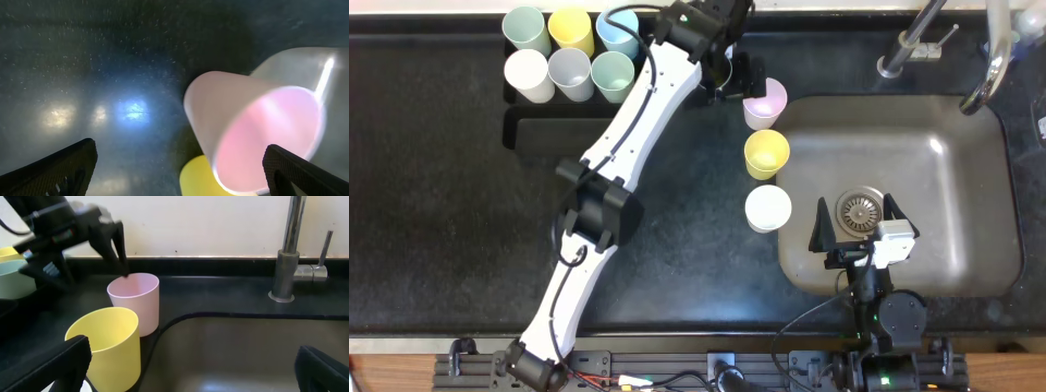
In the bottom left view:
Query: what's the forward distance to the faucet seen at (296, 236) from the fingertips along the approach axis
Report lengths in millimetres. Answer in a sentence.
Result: The approach-axis offset between the TCP and the faucet seen at (296, 236) is 259 mm.
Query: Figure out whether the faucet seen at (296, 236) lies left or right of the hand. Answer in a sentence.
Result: Horizontally, the faucet seen at (296, 236) is offset from the gripper to the right.
